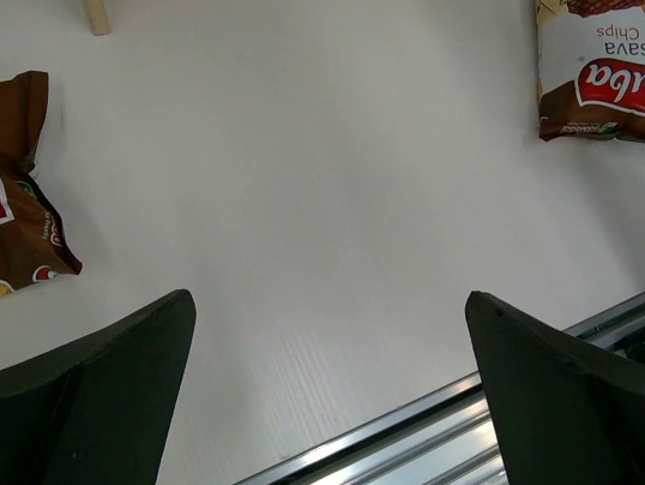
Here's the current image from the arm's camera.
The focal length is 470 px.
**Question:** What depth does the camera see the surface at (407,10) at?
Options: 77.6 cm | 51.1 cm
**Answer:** 51.1 cm

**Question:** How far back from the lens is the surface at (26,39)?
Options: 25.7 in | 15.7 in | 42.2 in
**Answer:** 15.7 in

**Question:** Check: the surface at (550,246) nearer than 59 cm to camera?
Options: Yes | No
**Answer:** Yes

